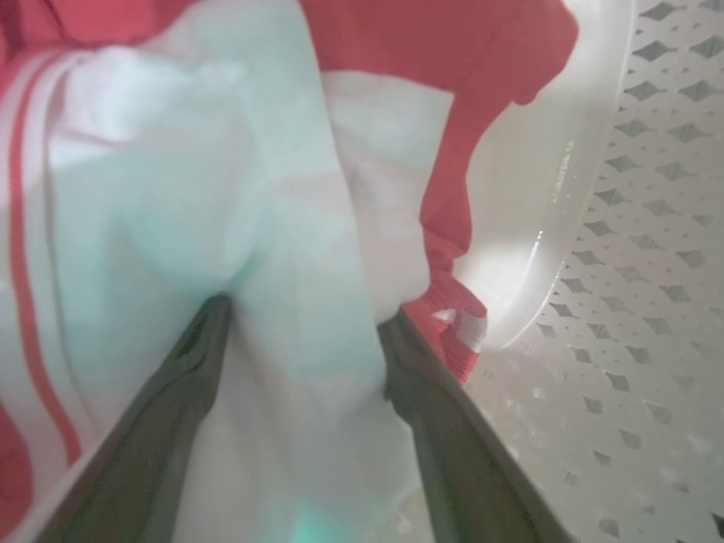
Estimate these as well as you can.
- Tell me if pixel (503, 139) is nearer to the camera than 9 cm. Yes or no?
- No.
- What's the depth to pixel (575, 357)? I need it in cm.
- About 14.7 cm.
- camera distance: pixel (719, 323) less than pixel (424, 385)? Yes or no?
- No.
- What's the range from the camera to pixel (571, 270)? I need it in cm.
- About 14.8 cm.
- what depth is pixel (590, 289) at
I need it in cm.
- About 14.3 cm.
- How far does the camera sit from pixel (538, 286)? I need it in cm.
- About 15.9 cm.
